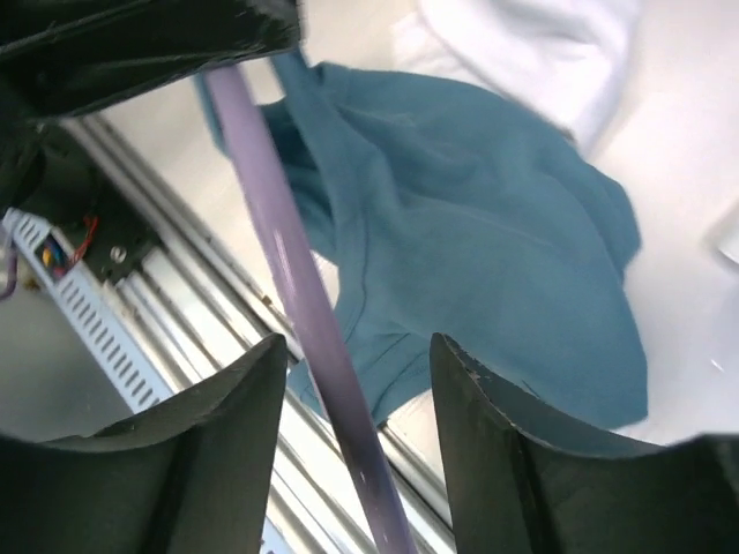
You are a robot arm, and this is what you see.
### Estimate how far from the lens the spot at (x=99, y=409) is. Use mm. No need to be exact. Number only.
393

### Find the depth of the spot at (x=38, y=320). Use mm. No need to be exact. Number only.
432

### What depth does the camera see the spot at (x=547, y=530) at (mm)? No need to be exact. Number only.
62

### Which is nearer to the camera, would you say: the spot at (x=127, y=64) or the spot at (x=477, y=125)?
spot at (x=127, y=64)

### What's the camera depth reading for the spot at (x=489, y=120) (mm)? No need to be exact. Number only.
307

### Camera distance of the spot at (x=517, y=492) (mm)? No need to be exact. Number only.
68

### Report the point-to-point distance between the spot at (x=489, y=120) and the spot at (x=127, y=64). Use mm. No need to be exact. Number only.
236

